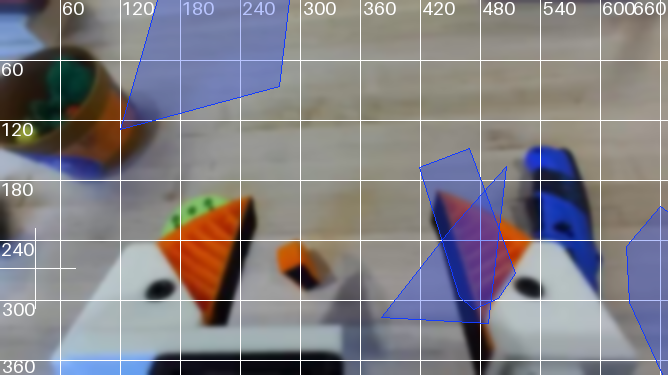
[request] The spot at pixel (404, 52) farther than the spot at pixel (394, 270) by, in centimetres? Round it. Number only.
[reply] 12
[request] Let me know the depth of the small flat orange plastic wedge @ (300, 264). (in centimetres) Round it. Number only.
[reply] 30
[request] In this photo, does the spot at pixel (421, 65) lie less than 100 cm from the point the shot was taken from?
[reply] Yes.
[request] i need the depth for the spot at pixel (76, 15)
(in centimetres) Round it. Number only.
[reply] 63
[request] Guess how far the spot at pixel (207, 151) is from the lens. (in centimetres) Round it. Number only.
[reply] 47
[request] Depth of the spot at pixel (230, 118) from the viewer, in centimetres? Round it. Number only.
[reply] 49
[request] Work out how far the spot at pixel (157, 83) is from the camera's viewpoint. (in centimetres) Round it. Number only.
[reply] 53
